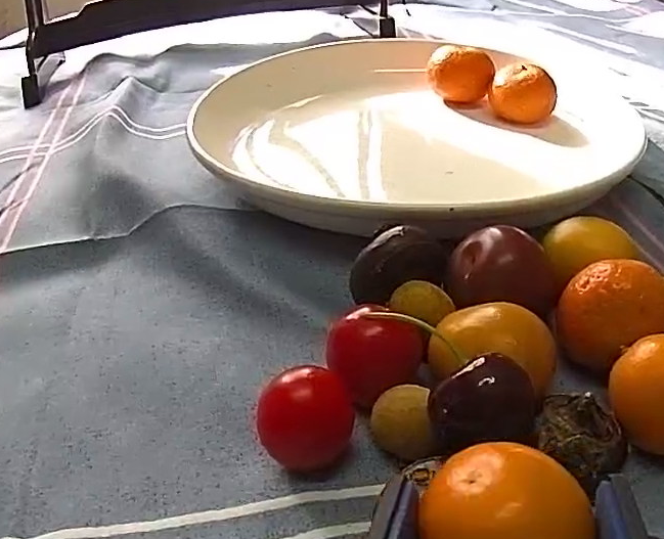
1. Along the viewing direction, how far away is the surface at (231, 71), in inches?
It's about 20.8 inches away.
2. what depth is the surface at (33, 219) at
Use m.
Estimated at 0.327 meters.
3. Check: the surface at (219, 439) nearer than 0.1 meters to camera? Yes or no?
No
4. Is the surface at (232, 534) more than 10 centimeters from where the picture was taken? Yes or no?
Yes
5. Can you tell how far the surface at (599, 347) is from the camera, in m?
0.193 meters or so.
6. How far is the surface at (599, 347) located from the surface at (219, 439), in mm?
Roughly 129 millimeters.
